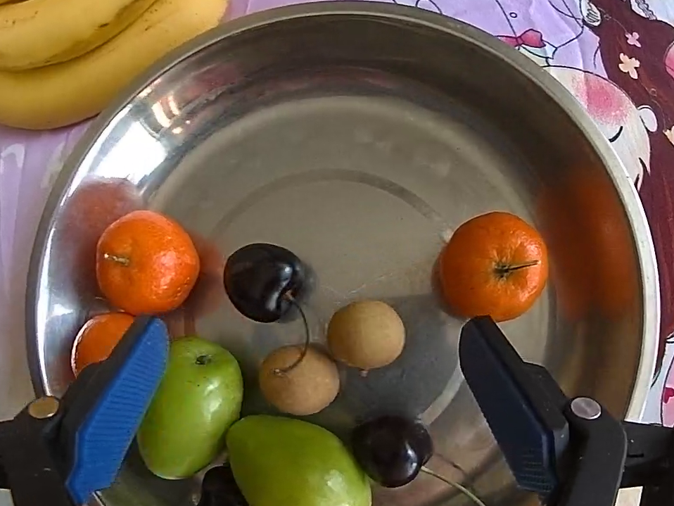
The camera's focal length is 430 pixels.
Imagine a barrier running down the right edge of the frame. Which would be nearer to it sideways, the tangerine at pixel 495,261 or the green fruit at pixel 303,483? the tangerine
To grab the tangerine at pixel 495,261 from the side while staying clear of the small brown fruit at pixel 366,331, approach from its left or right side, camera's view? right
